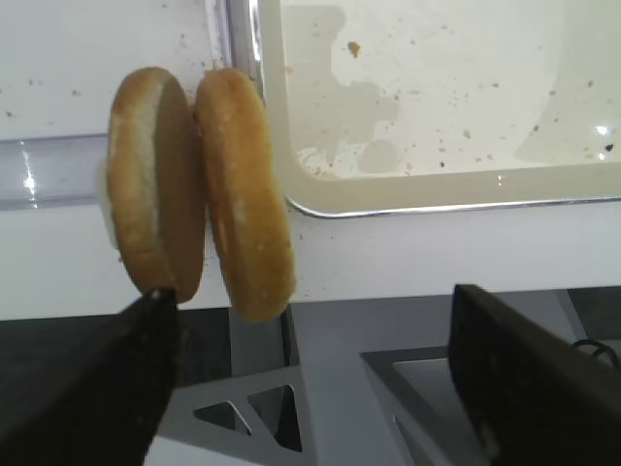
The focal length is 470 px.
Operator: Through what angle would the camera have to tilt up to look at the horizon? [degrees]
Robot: 66
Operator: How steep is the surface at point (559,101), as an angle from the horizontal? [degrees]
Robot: 0
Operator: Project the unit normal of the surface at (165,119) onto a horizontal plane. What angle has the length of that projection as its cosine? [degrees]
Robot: 2
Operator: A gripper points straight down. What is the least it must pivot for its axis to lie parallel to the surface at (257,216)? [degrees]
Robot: 82
